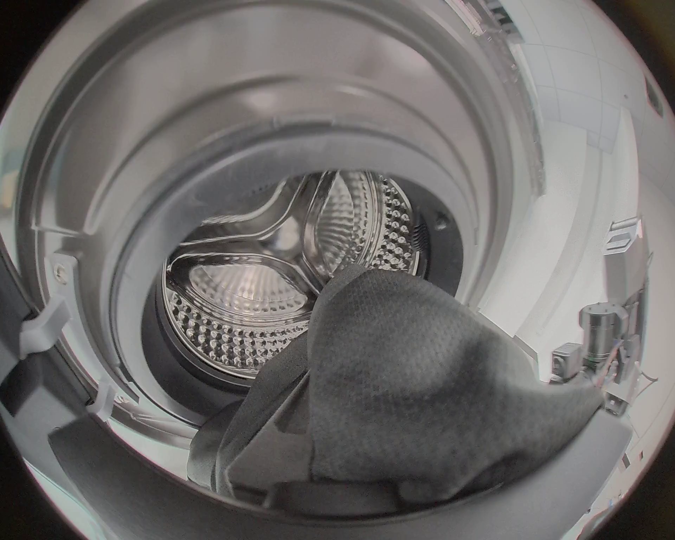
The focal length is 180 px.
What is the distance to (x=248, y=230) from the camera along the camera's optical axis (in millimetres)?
313

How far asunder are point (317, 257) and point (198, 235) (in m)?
0.252

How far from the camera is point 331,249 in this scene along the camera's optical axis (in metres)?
0.418

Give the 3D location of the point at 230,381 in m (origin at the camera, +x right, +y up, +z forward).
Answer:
(-0.132, -0.139, 0.184)

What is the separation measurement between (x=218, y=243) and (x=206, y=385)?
0.249m

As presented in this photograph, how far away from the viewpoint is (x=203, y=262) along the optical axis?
0.317m

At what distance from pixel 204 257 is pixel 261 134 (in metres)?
0.361

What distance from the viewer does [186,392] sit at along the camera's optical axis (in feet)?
0.366

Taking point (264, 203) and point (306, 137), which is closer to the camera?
point (306, 137)

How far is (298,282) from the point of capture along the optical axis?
1.404 ft

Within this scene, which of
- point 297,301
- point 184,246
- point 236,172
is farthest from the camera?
point 297,301

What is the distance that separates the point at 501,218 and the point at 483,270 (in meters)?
0.075

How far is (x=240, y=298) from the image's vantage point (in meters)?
0.385

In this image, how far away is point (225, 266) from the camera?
340 millimetres

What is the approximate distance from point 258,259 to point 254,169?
0.341 meters

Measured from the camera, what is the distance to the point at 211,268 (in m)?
0.330

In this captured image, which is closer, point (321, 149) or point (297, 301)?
point (321, 149)

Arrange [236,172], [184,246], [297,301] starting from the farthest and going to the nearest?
[297,301]
[184,246]
[236,172]

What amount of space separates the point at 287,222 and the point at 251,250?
0.291 feet

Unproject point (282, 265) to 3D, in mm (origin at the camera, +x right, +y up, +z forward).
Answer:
(-117, 7, 387)

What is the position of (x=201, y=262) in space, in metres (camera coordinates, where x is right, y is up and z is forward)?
(-0.272, 0.013, 0.316)

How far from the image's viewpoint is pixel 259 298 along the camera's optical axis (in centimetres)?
40.8

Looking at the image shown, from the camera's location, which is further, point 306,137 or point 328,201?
point 328,201
